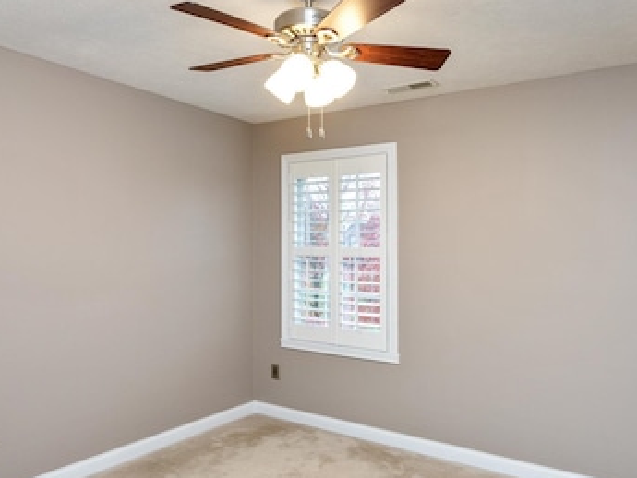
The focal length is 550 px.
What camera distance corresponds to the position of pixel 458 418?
12.2 ft

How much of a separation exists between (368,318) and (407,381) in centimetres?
52

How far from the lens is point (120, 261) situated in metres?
3.67

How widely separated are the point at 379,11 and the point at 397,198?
2264mm

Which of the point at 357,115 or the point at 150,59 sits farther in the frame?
the point at 357,115

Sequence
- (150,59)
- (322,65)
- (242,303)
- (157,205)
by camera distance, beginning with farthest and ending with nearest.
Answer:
1. (242,303)
2. (157,205)
3. (150,59)
4. (322,65)

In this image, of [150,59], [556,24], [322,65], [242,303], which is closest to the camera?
[322,65]

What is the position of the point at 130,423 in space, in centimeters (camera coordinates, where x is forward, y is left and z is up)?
(369, 126, -124)

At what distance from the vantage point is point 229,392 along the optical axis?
4506 mm

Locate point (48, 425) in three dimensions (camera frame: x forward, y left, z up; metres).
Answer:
(3.23, 1.58, -1.09)

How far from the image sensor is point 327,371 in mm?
4318

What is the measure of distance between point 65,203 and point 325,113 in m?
2.02

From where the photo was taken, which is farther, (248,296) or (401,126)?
(248,296)

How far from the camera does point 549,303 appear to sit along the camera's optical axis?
341cm

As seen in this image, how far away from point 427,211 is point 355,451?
174 centimetres

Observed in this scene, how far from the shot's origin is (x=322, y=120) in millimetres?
4262

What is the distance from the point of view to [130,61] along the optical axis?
126 inches

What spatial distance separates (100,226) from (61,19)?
1.34 m

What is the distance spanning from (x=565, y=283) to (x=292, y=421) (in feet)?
7.75

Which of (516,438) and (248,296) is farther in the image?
(248,296)

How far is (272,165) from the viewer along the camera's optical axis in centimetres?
463

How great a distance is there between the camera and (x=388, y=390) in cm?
402

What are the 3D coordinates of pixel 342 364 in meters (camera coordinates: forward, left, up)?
(4.25, -0.18, -0.96)
